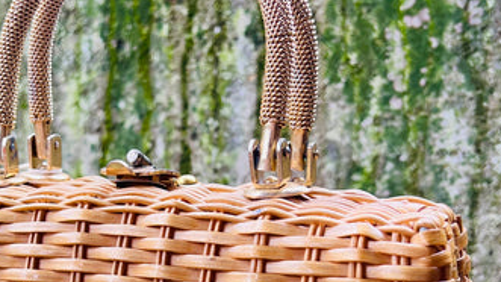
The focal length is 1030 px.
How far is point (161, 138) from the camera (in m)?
0.63
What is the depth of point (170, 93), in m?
0.62
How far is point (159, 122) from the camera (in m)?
0.63
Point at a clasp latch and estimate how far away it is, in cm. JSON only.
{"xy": [141, 172], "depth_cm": 43.3}
